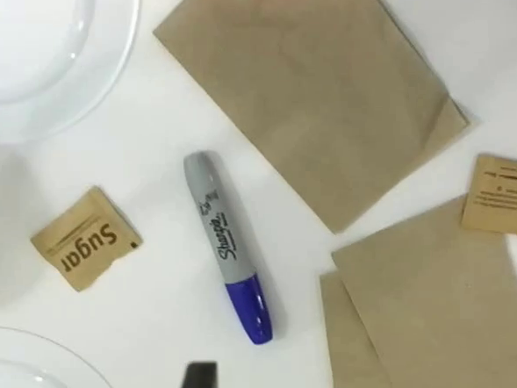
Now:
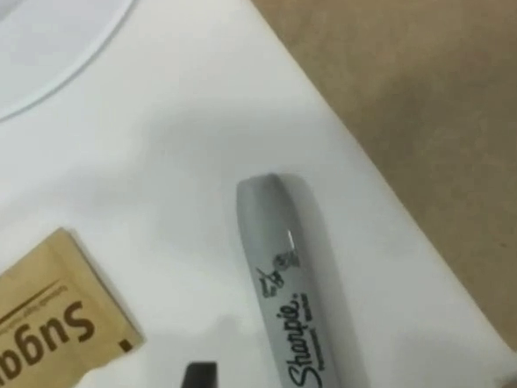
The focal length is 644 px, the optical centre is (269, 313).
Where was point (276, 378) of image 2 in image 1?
[213, 256]
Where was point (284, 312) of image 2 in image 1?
[213, 222]
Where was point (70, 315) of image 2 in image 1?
[103, 231]
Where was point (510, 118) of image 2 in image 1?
[317, 116]
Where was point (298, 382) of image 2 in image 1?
[224, 257]
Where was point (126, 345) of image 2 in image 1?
[134, 244]
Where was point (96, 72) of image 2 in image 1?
[105, 104]
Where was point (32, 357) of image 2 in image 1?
[85, 254]
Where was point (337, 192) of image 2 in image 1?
[235, 158]
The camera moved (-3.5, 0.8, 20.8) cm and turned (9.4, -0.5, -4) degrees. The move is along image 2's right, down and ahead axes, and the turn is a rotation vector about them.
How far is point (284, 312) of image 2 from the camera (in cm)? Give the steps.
In image 1: (213, 222)
Lens distortion: small
Corrected for the turn = (213, 222) rotated by (-9.4, 0.5, 4) degrees = (222, 325)
Parallax in x = 222 - 284 = -62 px
Pixels from centre = 222 - 269 = -47 px
Depth = (focal length * move right - pixels from centre * move ahead) / parallax = (644 * (-3.5) - (-47) * 20.8) / (-62) = (-2254 - (-977.6)) / (-62) = -1276.4 / (-62) = 20.6 cm
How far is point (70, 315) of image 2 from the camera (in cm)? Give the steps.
In image 1: (103, 231)
Lens distortion: small
Corrected for the turn = (103, 231) rotated by (-9.4, 0.5, 4) degrees = (113, 326)
Parallax in x = 113 - 70 = 43 px
Pixels from centre = 113 - 269 = -156 px
Depth = (focal length * move right - pixels from centre * move ahead) / parallax = (644 * (-3.5) - (-156) * 20.8) / 43 = (-2254 - (-3244.8)) / 43 = 990.8 / 43 = 23.0 cm
